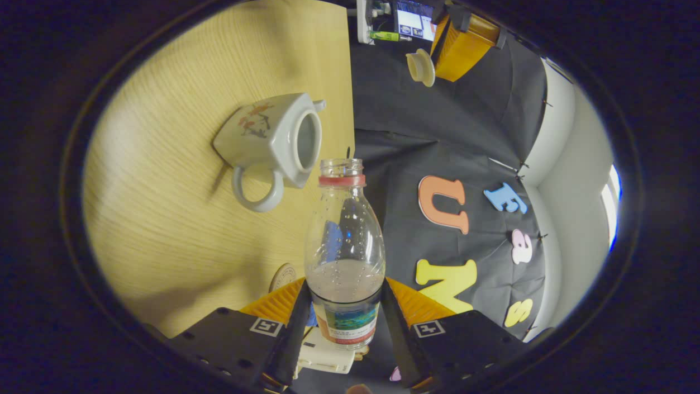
Distance of point (347, 169) from the lens in cm? ~10.5 cm
Quick one: depth of point (483, 180) in cm? ~73.5 cm
What distance separates point (341, 231) from the camera in cm? ~10.2 cm
what is distance of point (475, 199) to the camera
Use cm. ~70.7 cm
Compared with point (413, 295), is point (406, 175) closer to the camera? (Y/N) N
Along the viewing direction, how far away is point (416, 225) in cm? ~67.0 cm
